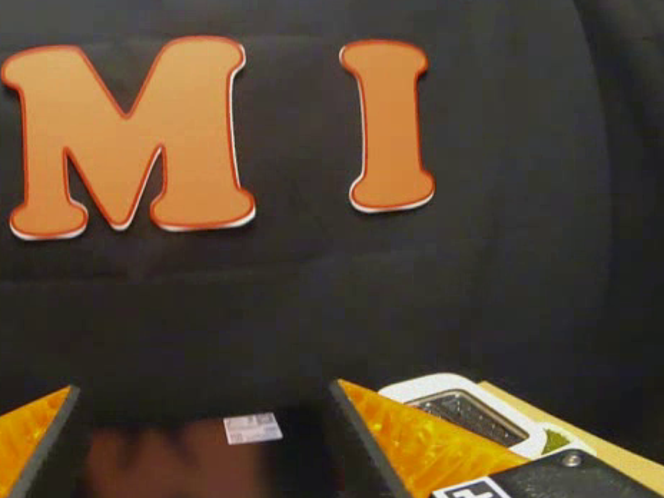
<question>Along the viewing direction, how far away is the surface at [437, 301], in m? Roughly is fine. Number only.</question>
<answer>0.79</answer>
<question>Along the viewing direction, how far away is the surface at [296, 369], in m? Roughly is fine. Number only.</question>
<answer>0.71</answer>
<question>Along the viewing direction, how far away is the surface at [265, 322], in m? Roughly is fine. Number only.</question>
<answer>0.68</answer>
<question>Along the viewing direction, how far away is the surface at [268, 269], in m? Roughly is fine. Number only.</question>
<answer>0.67</answer>
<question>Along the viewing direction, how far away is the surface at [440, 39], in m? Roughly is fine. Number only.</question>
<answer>0.73</answer>
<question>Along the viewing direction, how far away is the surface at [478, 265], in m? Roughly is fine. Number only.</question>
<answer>0.81</answer>
